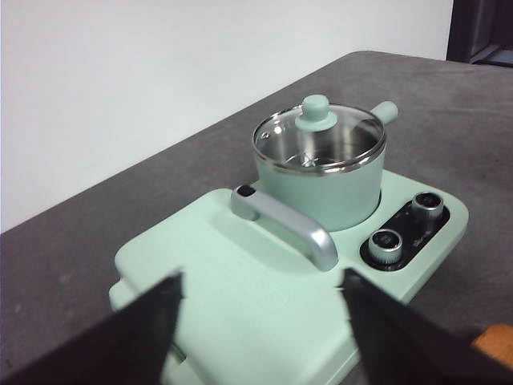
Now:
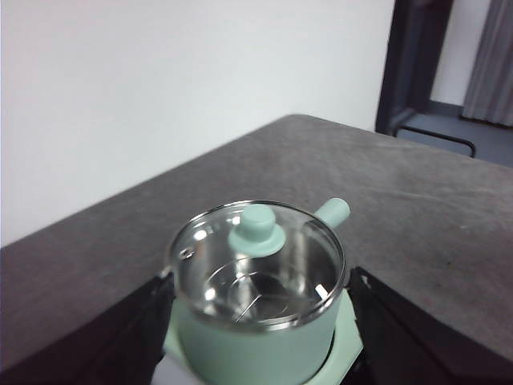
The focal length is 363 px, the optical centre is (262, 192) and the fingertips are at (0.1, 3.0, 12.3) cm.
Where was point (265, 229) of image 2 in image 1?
[321, 110]
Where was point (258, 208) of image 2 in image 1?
[315, 96]
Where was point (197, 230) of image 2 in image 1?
[275, 126]
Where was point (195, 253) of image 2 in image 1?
[272, 134]
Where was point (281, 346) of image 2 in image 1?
[337, 188]
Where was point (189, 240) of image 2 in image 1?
[268, 127]
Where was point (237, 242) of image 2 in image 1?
[301, 124]
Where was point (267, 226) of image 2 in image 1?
[322, 107]
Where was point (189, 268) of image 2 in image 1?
[269, 149]
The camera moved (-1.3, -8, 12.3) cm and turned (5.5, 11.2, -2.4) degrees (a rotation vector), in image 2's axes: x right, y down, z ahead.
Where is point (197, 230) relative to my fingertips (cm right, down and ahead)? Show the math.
Match in image 1: (275, 126)
Lens distortion: small
Corrected for the turn = (275, 126) rotated by (-5.5, -11.2, 2.4) degrees = (206, 160)
Disparity in y = 160 - 230 = -70 px
Pixels from centre = 160 - 192 = -32 px
Depth = (focal length · move down - pixels from centre · move ahead) / disparity = (363 · (-8) - (-32) · 12.3) / (-70) = (-2904 - (-393.6)) / (-70) = -2510.4 / (-70) = 35.9 cm
Right of the camera = (x - centre x) · depth / focal length = (197 - 262) · 35.9 / 363 = -6.4 cm
Down from the camera = (y - centre y) · depth / focal length = (230 - 192) · 35.9 / 363 = 3.8 cm
From the fingertips = (right, down, depth) - fingertips = (-6.4, 3.8, 35.9) - (0.1, 3.0, 12.3) = (-6.5, 0.8, 23.6) cm
Between the fingers? no
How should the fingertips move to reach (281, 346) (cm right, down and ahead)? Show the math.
Match in image 1: (337, 188)
Lens distortion: small
Corrected for the turn = (337, 188) rotated by (-5.5, -11.2, 2.4) degrees = (264, 224)
Disparity in y = 224 - 346 = -122 px
Pixels from centre = 224 - 192 = 32 px
Depth = (focal length · move down - pixels from centre · move ahead) / disparity = (363 · (-8) - 32 · 12.3) / (-122) = (-2904 - 393.6) / (-122) = -3297.6 / (-122) = 27.0 cm
Right of the camera = (x - centre x) · depth / focal length = (281 - 262) · 27.0 / 363 = 1.4 cm
Down from the camera = (y - centre y) · depth / focal length = (346 - 192) · 27.0 / 363 = 11.5 cm
From the fingertips = (right, down, depth) - fingertips = (1.4, 11.5, 27.0) - (0.1, 3.0, 12.3) = (1.3, 8.5, 14.7) cm
Between the fingers? no
